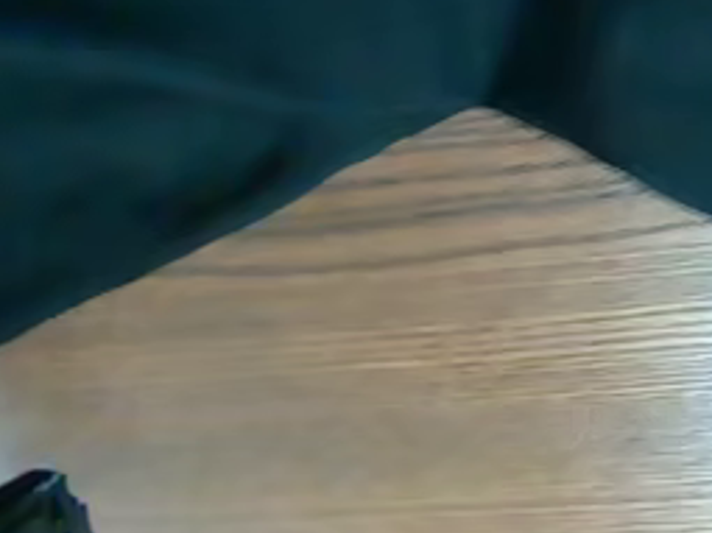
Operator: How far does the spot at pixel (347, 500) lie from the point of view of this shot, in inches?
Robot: about 9.9 inches
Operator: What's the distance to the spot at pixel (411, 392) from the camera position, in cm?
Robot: about 23.1 centimetres
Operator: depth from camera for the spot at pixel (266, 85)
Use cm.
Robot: about 19.6 centimetres
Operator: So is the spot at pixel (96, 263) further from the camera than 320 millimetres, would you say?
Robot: no
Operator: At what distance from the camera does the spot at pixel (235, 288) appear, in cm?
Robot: about 22.8 centimetres
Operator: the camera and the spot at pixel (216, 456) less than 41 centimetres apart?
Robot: yes
